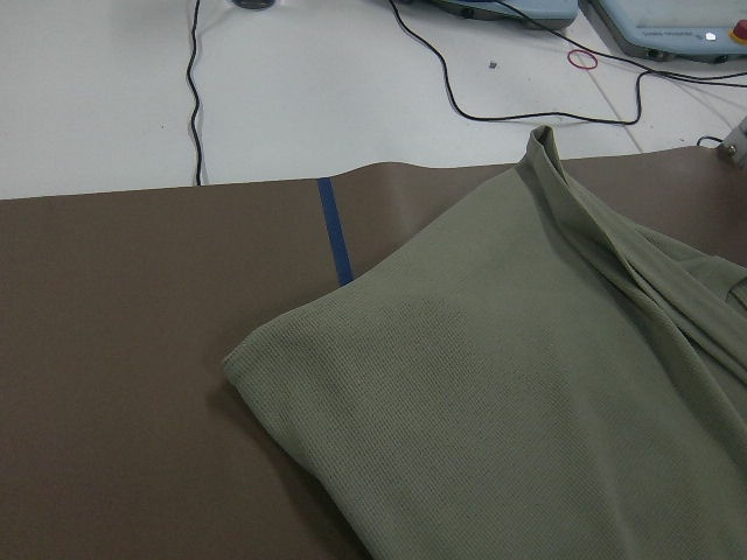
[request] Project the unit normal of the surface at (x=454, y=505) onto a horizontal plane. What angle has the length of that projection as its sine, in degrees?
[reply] 0
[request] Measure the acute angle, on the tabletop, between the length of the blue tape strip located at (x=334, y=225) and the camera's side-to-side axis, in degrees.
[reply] 78
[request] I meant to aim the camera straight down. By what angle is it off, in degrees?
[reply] 34
